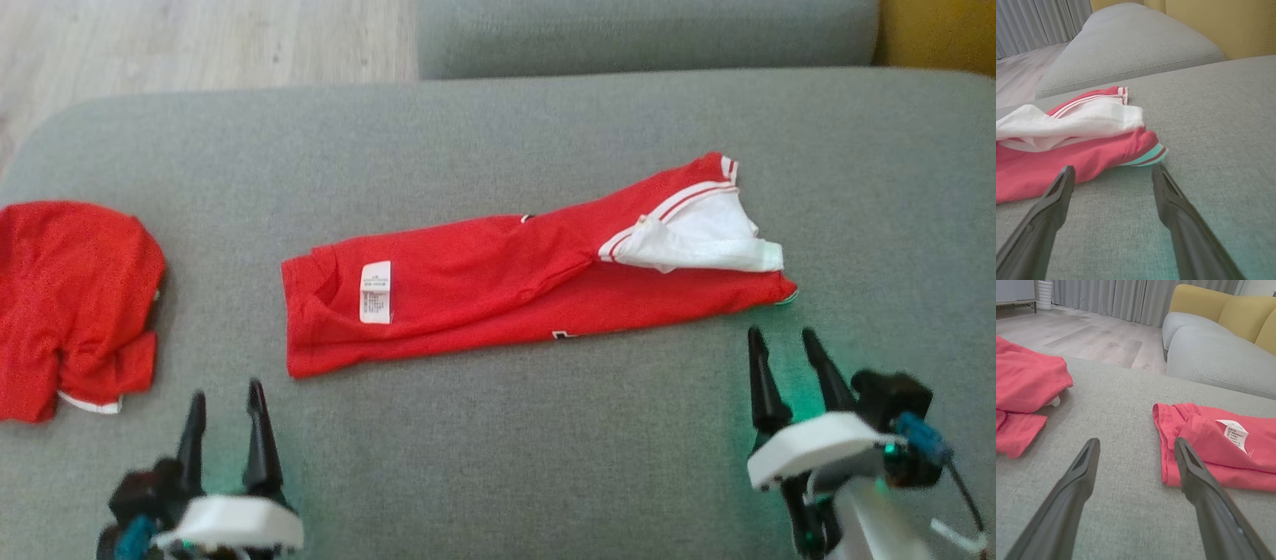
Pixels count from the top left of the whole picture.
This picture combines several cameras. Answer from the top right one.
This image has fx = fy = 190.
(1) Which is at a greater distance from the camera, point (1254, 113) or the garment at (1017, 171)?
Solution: point (1254, 113)
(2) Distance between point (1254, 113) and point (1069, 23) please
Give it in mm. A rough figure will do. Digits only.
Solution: 3685
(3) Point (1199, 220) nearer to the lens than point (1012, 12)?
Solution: yep
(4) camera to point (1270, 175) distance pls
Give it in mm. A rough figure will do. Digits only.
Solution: 150
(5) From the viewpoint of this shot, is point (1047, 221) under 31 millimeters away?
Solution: nope
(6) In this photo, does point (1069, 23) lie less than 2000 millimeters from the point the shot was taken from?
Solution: nope
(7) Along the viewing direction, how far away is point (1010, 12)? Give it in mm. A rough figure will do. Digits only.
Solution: 2952
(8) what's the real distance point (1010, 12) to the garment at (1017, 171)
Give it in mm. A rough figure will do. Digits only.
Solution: 3969
